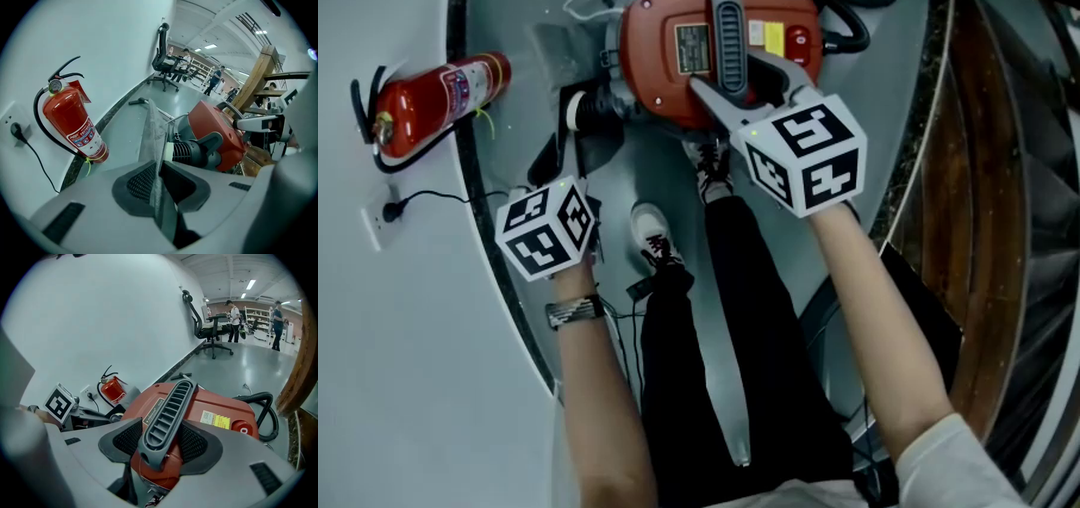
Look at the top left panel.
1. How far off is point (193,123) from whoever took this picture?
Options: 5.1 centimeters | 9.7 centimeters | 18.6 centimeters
18.6 centimeters
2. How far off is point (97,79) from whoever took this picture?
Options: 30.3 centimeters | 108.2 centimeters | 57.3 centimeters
30.3 centimeters
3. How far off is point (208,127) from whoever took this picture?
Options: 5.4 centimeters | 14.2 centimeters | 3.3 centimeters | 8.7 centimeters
14.2 centimeters
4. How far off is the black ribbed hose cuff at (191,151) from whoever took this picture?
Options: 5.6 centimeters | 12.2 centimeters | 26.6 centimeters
12.2 centimeters
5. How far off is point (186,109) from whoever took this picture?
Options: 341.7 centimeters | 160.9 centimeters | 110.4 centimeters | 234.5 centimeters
110.4 centimeters
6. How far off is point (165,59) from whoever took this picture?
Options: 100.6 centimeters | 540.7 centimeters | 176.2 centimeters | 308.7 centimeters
100.6 centimeters
